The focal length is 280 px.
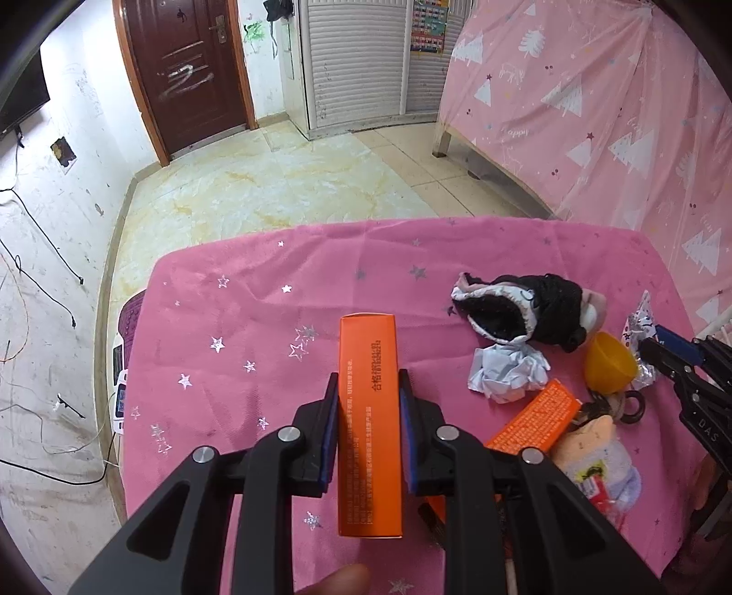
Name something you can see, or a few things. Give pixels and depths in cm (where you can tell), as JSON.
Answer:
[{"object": "crumpled white paper", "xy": [508, 373], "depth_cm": 13.0}, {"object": "plush toy", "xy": [595, 453]}, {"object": "yellow cup", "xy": [609, 366]}, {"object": "orange box", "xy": [369, 426], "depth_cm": 9.6}, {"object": "printed packet", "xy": [638, 321]}, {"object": "pink starred tablecloth", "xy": [256, 321], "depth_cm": 16.4}]

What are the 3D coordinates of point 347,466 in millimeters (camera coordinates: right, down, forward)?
(-7, 55, 89)

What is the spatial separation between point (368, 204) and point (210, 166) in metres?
1.265

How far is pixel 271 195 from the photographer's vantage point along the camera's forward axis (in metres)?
1.387

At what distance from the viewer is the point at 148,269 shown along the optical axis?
3.726 feet

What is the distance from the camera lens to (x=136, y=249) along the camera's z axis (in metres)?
1.210

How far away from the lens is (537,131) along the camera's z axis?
927mm

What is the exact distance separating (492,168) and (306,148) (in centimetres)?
120.4

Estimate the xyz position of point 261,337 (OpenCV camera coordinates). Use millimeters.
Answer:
(-64, 15, 159)

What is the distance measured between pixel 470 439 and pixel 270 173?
179.1 cm

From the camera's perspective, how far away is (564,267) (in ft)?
0.640

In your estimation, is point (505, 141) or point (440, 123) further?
point (440, 123)

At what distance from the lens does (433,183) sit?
1457mm

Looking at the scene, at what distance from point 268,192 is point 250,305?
147.6 centimetres

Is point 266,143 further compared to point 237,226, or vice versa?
point 266,143

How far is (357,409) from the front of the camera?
9.9 centimetres

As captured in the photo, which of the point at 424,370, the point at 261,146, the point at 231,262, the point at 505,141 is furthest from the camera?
the point at 261,146

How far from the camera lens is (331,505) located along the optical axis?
0.114 m
